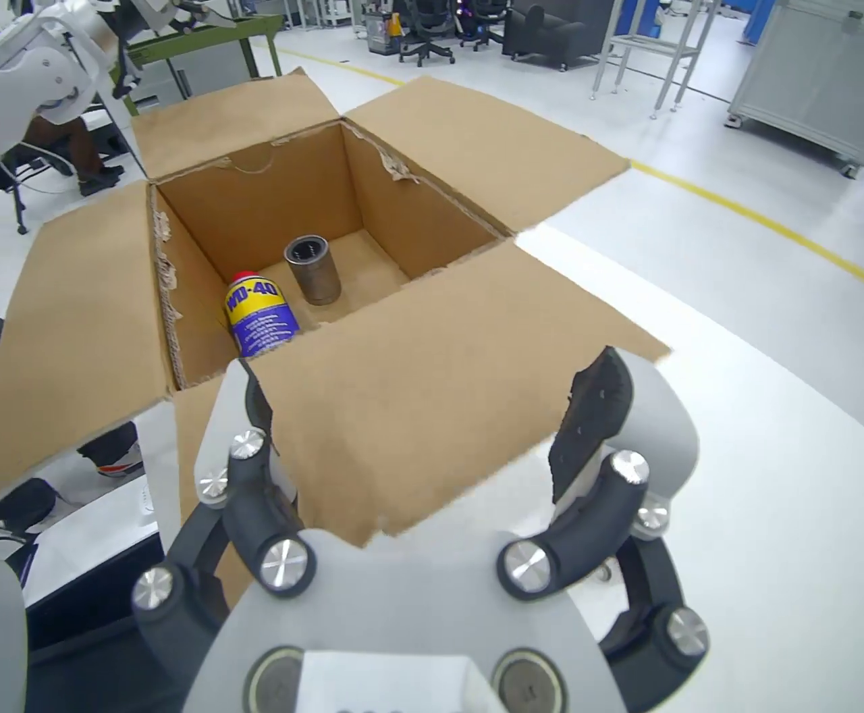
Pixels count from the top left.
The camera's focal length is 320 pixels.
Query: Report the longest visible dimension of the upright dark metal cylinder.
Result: approx. 85 mm
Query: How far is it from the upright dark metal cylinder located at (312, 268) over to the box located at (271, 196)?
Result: approx. 126 mm
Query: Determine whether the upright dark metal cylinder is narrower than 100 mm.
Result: yes
